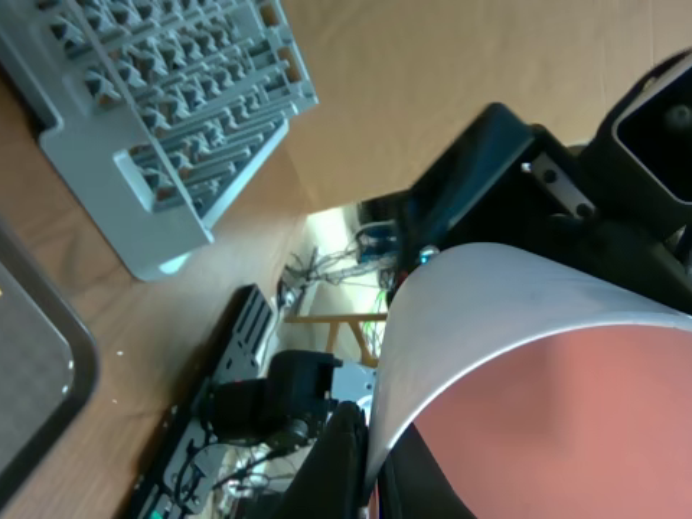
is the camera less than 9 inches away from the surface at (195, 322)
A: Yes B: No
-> B
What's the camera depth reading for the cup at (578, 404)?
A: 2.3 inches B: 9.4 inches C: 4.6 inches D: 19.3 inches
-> C
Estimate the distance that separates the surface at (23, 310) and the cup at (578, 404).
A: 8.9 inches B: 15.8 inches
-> B
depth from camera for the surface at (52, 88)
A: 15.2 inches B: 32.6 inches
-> A
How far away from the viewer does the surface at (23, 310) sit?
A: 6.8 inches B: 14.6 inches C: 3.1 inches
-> B
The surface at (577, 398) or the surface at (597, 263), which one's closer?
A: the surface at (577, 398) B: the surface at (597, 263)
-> A
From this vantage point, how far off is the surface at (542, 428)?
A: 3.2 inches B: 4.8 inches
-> B
